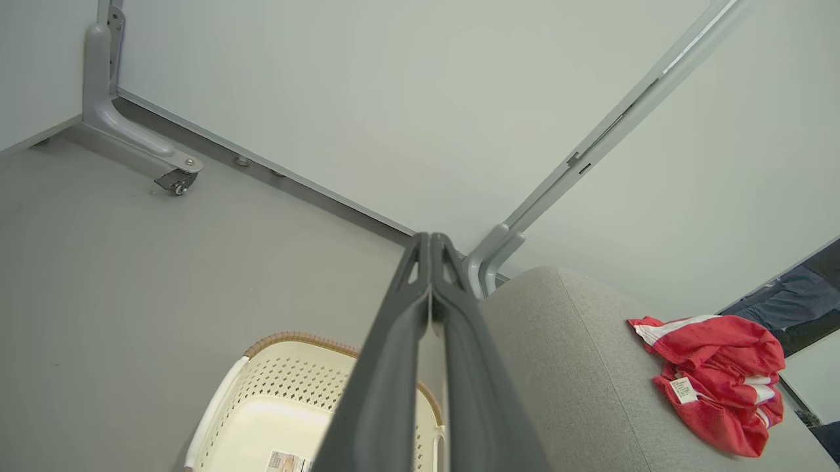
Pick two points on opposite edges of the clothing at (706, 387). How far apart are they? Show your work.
Physical size ≈ 18.9 cm
Endpoints: (706, 316), (706, 442)
Apparent size = 442 − 316 = 126 px
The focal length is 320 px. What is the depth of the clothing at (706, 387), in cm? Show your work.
Distance from the camera = focal length × physical size ÷ apparent size = 320 × 18.9 ÷ 126 = 48.0 cm
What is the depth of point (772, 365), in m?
0.426
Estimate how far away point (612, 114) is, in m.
0.731
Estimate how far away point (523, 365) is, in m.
0.554
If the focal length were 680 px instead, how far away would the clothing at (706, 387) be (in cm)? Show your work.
Distance from the camera = focal length × physical size ÷ apparent size = 680 × 18.9 ÷ 126 = 102.0 cm
